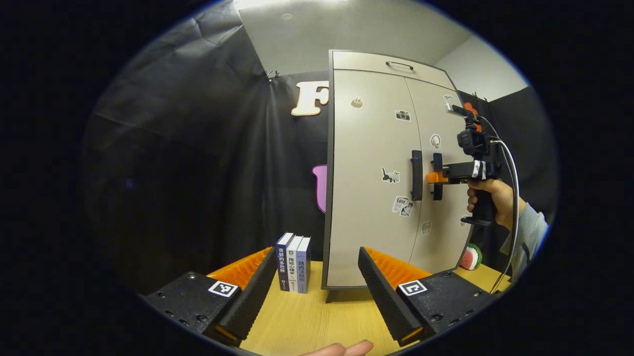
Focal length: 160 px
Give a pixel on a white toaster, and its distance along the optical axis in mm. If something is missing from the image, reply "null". null
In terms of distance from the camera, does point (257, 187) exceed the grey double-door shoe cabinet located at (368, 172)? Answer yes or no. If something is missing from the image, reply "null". Yes.
